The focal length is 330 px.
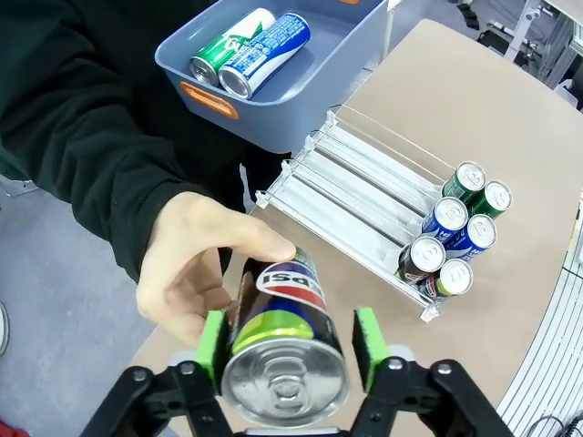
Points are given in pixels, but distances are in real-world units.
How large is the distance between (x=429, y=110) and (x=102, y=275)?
1.661m

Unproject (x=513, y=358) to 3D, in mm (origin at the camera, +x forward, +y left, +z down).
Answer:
(469, -408, 255)

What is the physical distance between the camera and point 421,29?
0.767 metres

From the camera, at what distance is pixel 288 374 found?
0.107 meters

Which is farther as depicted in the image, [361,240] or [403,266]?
[361,240]

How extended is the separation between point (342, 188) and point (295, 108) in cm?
32.7

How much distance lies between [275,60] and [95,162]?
233mm

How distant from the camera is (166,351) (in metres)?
0.530

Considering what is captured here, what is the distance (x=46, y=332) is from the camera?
140.6 cm

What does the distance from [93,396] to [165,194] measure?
1677 mm

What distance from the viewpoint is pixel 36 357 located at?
1353 mm

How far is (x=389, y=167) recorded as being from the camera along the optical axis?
614 millimetres

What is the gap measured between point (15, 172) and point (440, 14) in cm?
323.6

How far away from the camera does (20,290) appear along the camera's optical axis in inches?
59.28

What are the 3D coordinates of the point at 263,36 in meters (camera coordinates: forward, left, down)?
(0.350, 0.035, -0.220)

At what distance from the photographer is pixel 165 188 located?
230mm

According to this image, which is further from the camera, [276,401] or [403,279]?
[403,279]

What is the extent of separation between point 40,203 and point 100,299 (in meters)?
0.894

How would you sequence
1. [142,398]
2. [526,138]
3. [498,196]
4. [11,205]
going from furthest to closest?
[11,205], [526,138], [498,196], [142,398]

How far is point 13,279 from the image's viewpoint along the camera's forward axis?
5.043ft

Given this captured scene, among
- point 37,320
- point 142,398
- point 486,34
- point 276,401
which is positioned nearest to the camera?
point 142,398

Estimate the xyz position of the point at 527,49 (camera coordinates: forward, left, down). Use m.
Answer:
(1.868, -1.883, -1.366)

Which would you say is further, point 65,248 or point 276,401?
point 65,248
